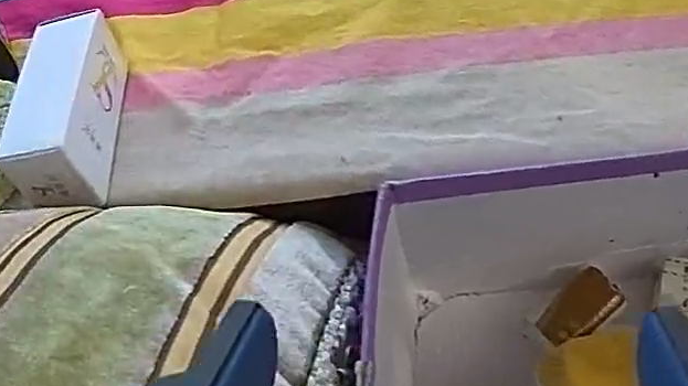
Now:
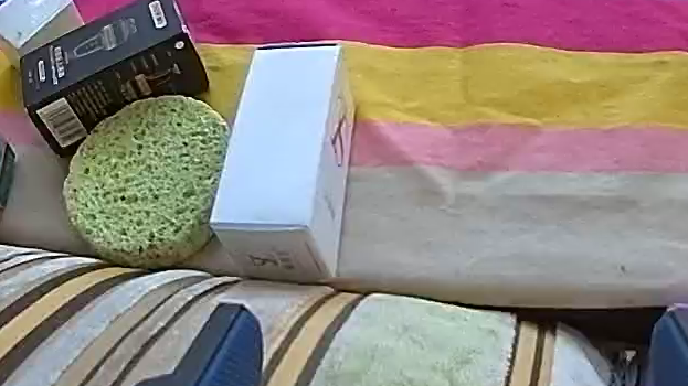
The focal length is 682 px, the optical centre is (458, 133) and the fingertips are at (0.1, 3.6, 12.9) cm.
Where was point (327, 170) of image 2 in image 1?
[87, 109]
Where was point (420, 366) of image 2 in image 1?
[138, 241]
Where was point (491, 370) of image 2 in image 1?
[203, 244]
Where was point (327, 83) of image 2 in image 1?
[86, 39]
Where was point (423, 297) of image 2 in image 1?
[174, 206]
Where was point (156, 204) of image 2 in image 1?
out of view
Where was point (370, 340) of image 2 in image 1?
[101, 227]
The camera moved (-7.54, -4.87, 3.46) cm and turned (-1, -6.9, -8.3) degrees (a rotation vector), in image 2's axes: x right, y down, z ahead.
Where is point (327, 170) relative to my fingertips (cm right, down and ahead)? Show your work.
Same point in image 1: (87, 109)
Lens distortion: too large to triangulate
Estimated depth: about 24.3 cm
Right of the camera = (x - centre x) * depth / focal length = (327 - 458) * 24.3 / 682 = -4.7 cm
Down from the camera = (y - centre y) * depth / focal length = (170 - 133) * 24.3 / 682 = 1.3 cm
Offset = (right, down, depth) - fingertips = (-4.7, 1.3, 24.3) - (0.1, 3.6, 12.9) = (-4.8, -2.3, 11.4) cm
Would the fingertips close on that exact spot? no
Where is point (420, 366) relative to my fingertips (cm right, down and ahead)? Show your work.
Same point in image 1: (138, 241)
Lens distortion: too large to triangulate
Estimated depth: about 18.9 cm
Right of the camera: about -1.1 cm
Down from the camera: about 6.8 cm
Offset = (right, down, depth) - fingertips = (-1.1, 6.8, 18.9) - (0.1, 3.6, 12.9) = (-1.2, 3.2, 6.0) cm
Would the fingertips close on that exact spot? no
